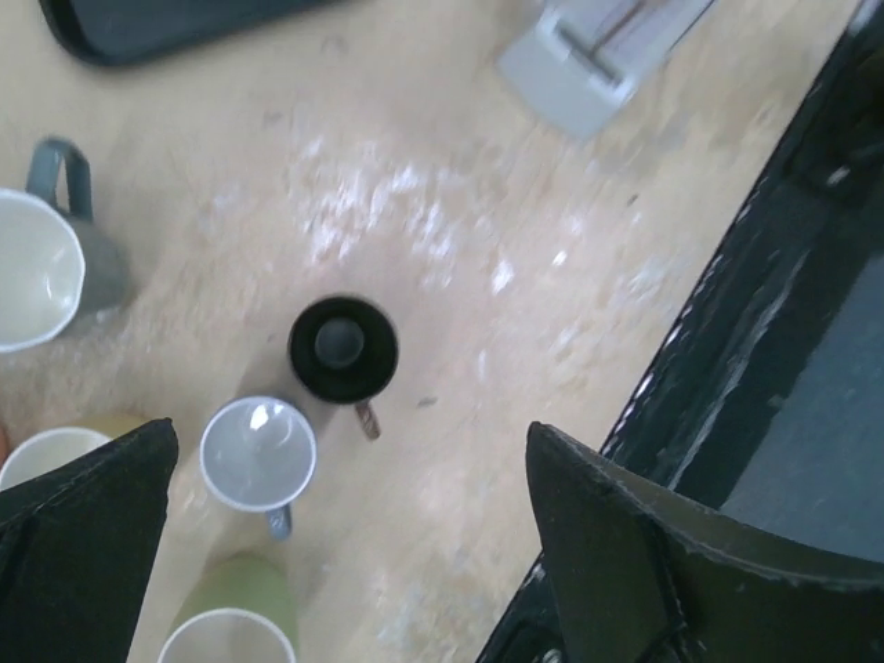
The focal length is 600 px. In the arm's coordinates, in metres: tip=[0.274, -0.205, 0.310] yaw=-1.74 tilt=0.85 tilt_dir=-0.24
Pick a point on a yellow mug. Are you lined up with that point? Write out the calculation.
Yellow mug: at (53, 448)
Going straight down, the gripper lands at: (335, 371)
Offset right in the image ~ -0.162 m
Offset up in the image ~ -0.040 m
Image right, in the arm's axes = (cos(yaw), sin(yaw)) = (cos(-1.74), sin(-1.74)) = (-0.168, -0.986)
Image up, in the arm's axes = (-sin(yaw), cos(yaw)) = (0.986, -0.168)
Move = offset right * image right + offset up * image up = -0.162 * (-0.168, -0.986) + (-0.040) * (0.986, -0.168) = (-0.012, 0.166) m
New position = tip + move = (0.274, -0.205) + (-0.012, 0.166) = (0.262, -0.039) m
Length of the move = sqrt((-0.012)**2 + 0.166**2) = 0.166 m
Lined up (within 0.02 m)? 0.166 >= 0.02, so no
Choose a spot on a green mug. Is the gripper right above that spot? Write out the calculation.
Green mug: at (224, 600)
Going straight down, the gripper lands at: (335, 371)
Offset right in the image ~ -0.066 m
Offset up in the image ~ -0.134 m
Image right, in the arm's axes = (cos(yaw), sin(yaw)) = (cos(-1.74), sin(-1.74)) = (-0.168, -0.986)
Image up, in the arm's axes = (-sin(yaw), cos(yaw)) = (0.986, -0.168)
Move = offset right * image right + offset up * image up = -0.066 * (-0.168, -0.986) + (-0.134) * (0.986, -0.168) = (-0.121, 0.088) m
New position = tip + move = (0.274, -0.205) + (-0.121, 0.088) = (0.153, -0.117) m
Length of the move = sqrt((-0.121)**2 + 0.088**2) = 0.150 m
Lined up (within 0.02 m)? 0.150 >= 0.02, so no
